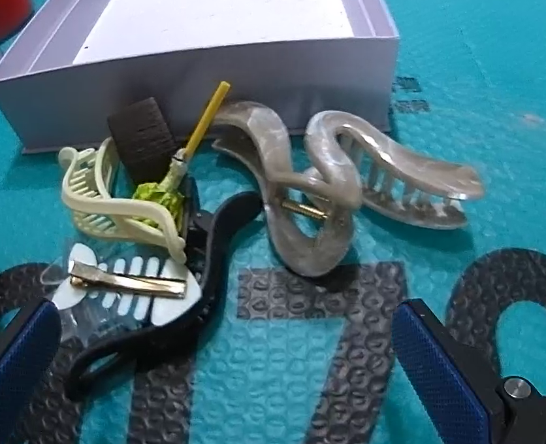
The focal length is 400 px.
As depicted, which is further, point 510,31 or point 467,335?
point 510,31

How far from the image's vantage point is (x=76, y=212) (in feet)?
0.540

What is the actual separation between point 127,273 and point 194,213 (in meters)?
0.038

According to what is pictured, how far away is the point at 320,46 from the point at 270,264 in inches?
3.82

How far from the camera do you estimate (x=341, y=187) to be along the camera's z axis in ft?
0.479

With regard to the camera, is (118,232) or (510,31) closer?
(118,232)

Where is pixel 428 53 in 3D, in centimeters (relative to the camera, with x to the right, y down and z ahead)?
(10.9, -11.0, 24.2)

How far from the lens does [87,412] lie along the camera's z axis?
136 millimetres

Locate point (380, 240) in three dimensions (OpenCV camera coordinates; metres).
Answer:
(0.047, 0.009, 0.172)

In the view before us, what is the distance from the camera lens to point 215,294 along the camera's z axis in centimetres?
16.3

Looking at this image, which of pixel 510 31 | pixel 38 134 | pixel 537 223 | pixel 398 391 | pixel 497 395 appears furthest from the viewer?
pixel 510 31

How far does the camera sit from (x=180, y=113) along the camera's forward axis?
194 millimetres

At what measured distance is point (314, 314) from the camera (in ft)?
0.515

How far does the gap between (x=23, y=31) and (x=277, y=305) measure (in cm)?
22.6

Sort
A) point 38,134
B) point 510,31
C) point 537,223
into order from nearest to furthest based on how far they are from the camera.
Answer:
point 537,223 → point 38,134 → point 510,31

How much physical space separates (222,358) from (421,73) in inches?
7.95

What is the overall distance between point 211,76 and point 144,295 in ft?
0.340

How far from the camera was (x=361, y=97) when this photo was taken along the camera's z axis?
0.618 ft

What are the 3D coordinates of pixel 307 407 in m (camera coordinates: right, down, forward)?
(0.014, 0.068, 0.137)

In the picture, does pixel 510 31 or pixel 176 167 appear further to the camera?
pixel 510 31

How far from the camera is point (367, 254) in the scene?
0.556ft

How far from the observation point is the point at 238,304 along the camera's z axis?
161mm

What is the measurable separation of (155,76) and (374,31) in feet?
0.399
